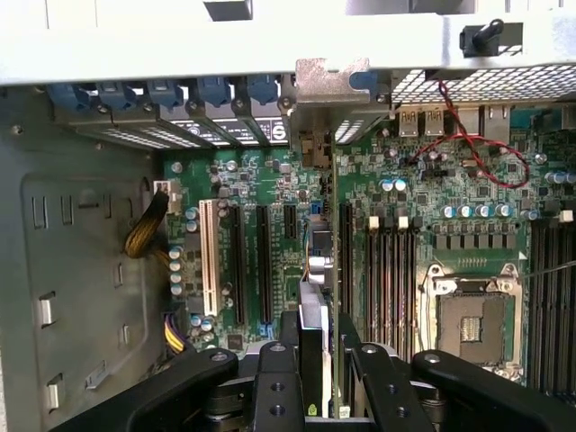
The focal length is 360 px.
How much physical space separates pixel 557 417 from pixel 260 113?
0.460 feet

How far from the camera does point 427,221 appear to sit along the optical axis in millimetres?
264

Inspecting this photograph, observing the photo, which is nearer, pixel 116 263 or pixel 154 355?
pixel 116 263

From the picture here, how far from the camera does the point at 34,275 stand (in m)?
0.146

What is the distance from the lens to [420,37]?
11.0 centimetres

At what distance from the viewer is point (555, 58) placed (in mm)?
110

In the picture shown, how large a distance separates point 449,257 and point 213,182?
0.184m

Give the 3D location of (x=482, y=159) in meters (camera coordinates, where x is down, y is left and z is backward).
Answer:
(-0.045, -0.144, -0.259)

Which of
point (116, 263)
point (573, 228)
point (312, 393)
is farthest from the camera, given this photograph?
point (573, 228)

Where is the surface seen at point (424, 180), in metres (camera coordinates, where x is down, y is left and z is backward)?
(-0.029, -0.101, -0.261)

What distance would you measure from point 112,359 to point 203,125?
14.4 centimetres

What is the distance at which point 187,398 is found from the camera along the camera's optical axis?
9.0cm

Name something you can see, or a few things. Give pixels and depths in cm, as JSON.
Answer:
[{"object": "motherboard", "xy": [271, 193], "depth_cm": 26.7}]

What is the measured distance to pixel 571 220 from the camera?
0.795 ft

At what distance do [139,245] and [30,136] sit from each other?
0.081 m

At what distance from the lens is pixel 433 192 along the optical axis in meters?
0.262

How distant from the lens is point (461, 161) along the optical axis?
0.259 m
